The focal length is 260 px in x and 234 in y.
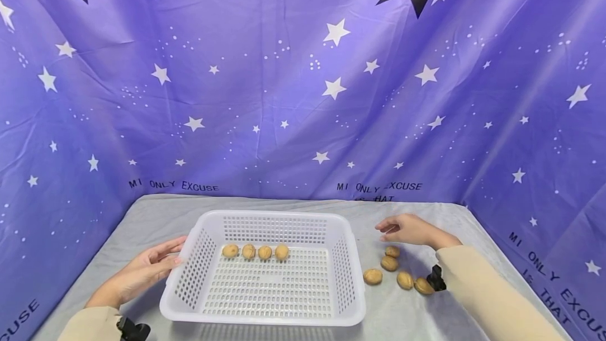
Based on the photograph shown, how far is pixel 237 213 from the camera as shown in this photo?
0.62 m

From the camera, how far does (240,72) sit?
56.6cm

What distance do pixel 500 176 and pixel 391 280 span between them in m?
0.42

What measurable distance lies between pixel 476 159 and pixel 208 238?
0.74 m

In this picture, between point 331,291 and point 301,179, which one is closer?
point 331,291

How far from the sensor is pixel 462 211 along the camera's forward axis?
2.583 feet

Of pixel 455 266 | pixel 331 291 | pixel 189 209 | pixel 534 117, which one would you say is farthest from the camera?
pixel 189 209

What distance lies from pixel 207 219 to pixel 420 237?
454 millimetres

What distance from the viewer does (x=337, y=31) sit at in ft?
1.75

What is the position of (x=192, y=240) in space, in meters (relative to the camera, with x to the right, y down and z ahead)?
(-0.233, 0.164, 0.541)

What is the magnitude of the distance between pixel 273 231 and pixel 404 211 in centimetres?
38.5

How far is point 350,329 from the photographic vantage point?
49.7 cm

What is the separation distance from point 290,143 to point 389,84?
0.890ft

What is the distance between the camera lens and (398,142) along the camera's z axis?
2.218ft

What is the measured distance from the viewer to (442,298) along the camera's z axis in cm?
55.3

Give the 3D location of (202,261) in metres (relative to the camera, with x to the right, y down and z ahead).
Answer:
(-0.220, 0.221, 0.562)

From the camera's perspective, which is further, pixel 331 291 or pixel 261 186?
pixel 261 186

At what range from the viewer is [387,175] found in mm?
748

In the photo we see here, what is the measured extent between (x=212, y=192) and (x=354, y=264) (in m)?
0.47

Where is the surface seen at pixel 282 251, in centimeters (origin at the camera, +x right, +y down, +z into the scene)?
(-4.8, 21.3, 61.1)

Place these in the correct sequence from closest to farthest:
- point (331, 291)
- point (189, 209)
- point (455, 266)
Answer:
1. point (455, 266)
2. point (331, 291)
3. point (189, 209)

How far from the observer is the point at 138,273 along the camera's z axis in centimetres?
44.1
